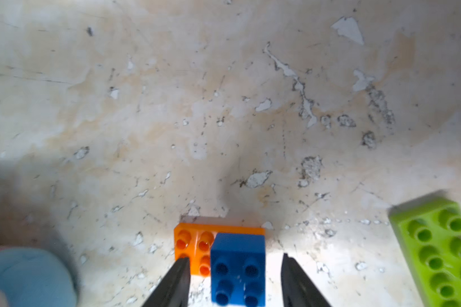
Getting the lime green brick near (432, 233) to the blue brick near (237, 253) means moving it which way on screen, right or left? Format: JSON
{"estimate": "left"}
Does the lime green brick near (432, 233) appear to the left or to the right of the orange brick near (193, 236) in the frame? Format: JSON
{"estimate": "right"}
